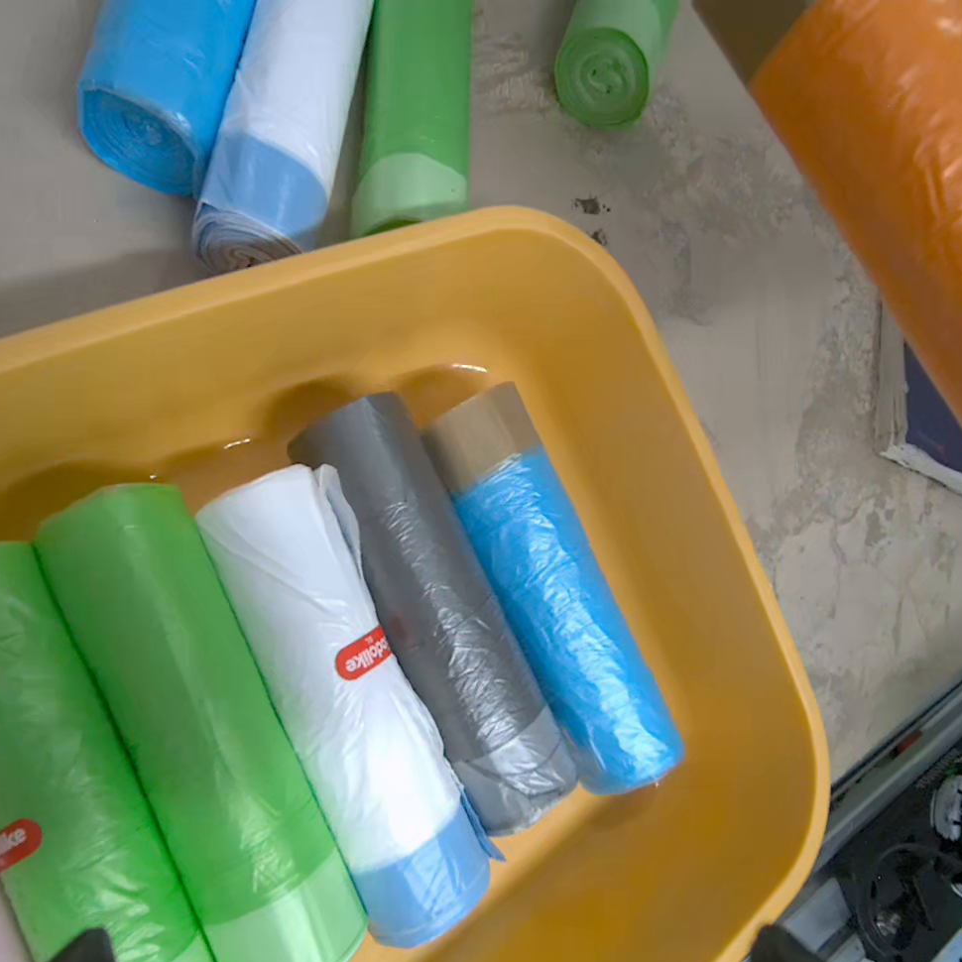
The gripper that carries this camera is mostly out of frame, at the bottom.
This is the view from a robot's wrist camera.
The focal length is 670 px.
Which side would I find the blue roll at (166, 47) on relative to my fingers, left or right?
The answer is left.
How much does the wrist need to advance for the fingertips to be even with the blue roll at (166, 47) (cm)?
Still 21.4 centimetres.
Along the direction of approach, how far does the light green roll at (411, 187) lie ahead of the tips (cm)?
Around 22.7 centimetres to go.
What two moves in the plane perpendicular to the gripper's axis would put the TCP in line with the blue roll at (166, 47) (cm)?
Move the gripper 9.1 centimetres left and 13.6 centimetres up.
